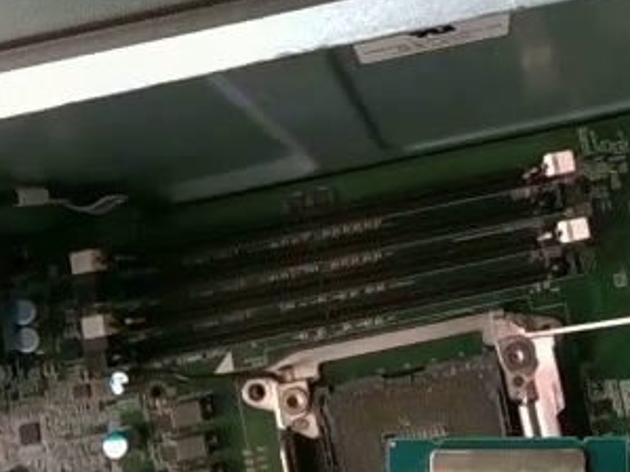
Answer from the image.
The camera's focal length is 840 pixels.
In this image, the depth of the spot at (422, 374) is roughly 26.0 cm.
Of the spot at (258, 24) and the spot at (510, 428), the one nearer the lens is the spot at (258, 24).
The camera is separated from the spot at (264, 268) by 27.4 cm.
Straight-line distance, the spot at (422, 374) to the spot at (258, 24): 16.1 cm.
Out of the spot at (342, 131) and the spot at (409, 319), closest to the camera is the spot at (342, 131).
